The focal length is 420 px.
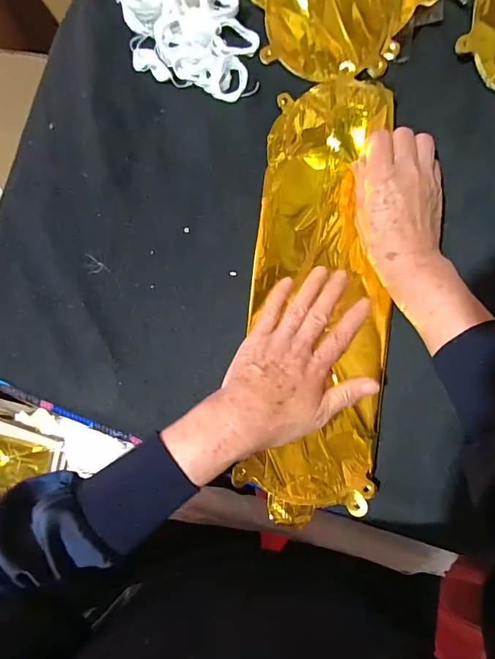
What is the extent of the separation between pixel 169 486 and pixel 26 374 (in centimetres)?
16.9

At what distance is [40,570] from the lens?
0.875 ft

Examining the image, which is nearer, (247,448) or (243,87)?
(247,448)

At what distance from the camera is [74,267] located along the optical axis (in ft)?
1.32

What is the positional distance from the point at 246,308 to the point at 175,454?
15.5cm

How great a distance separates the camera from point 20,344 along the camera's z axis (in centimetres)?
38.6

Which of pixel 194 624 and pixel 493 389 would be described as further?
pixel 194 624

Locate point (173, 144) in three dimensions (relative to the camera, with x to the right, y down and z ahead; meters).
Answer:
(-0.074, -0.182, 0.437)

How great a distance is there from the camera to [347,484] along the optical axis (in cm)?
36.2

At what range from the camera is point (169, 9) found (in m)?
0.44

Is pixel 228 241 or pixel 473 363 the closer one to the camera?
pixel 473 363

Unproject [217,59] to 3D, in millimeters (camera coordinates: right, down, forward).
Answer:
(-31, -266, 447)

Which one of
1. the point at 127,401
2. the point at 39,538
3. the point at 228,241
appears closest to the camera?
the point at 39,538

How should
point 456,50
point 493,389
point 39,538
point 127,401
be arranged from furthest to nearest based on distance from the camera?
1. point 456,50
2. point 127,401
3. point 493,389
4. point 39,538

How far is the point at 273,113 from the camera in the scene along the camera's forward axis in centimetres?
44.4

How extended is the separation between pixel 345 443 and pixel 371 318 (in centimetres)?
12.4

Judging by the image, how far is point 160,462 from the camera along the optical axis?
1.093 ft

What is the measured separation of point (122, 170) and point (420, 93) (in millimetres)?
311

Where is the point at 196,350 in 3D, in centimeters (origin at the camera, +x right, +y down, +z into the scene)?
(-4.8, 2.1, 39.4)

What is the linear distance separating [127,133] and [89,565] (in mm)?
388

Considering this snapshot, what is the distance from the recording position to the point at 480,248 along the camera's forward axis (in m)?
0.43

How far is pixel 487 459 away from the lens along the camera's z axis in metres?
0.30

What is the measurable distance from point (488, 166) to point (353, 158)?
0.14 metres
